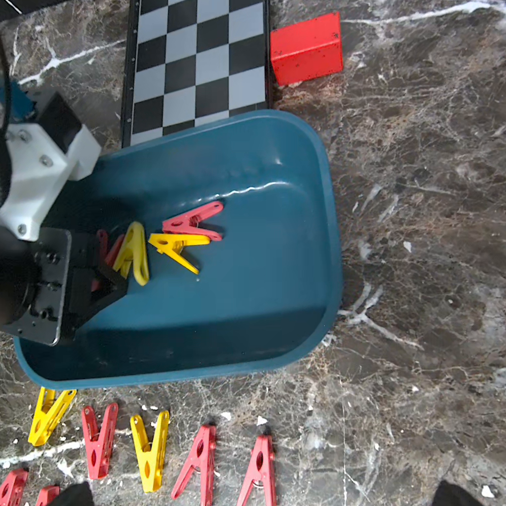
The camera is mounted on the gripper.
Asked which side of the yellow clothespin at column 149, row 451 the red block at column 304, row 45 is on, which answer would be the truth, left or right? right
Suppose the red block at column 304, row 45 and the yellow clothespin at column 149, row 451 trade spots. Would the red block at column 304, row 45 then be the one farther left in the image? yes
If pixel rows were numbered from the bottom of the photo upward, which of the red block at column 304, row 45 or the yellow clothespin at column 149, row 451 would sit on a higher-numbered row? the red block
